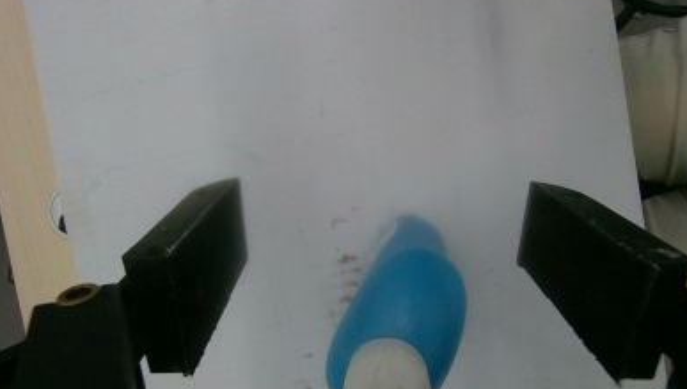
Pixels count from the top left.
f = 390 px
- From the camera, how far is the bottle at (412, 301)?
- 6.6 inches
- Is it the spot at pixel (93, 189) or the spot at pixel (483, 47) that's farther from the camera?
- the spot at pixel (93, 189)
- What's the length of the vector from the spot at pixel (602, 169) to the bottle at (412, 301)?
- 9.0 inches
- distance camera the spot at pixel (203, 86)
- 13.4 inches
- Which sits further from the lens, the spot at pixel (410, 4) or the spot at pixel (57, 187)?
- the spot at pixel (57, 187)
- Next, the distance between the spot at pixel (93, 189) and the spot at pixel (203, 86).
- 5.8 inches
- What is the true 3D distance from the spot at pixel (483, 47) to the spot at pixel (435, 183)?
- 4.6 inches
